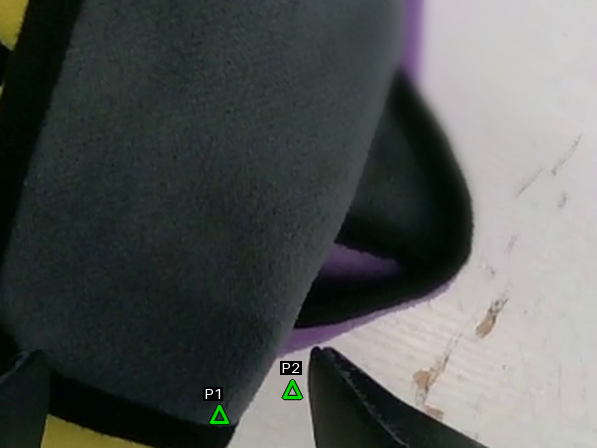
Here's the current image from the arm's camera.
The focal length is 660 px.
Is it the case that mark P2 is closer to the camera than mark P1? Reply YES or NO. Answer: NO
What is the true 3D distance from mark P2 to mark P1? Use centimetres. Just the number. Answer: 6.3
